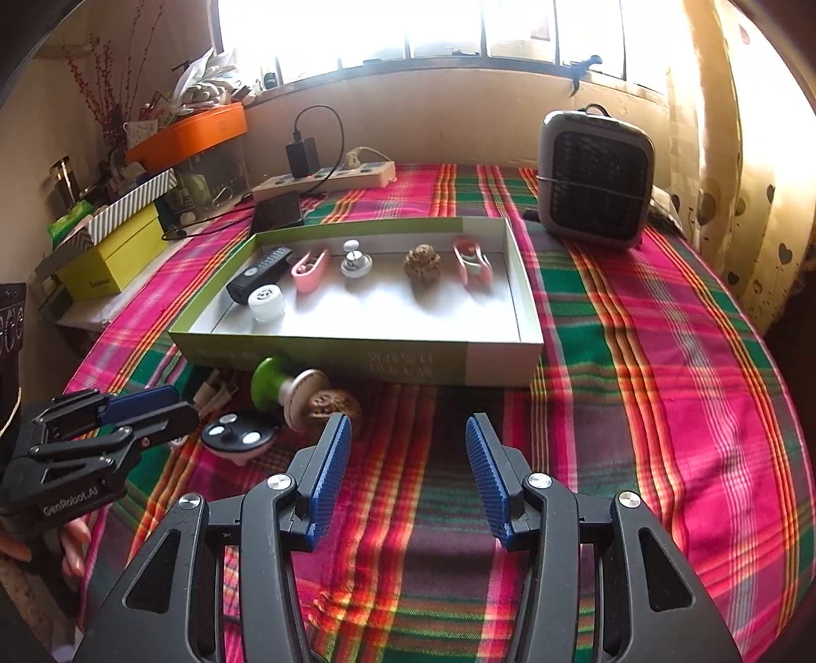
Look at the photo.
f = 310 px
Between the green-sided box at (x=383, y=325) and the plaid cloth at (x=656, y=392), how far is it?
about 18.8 cm
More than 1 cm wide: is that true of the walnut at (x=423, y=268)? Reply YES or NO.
YES
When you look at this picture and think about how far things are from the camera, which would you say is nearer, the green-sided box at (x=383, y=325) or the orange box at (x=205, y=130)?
the green-sided box
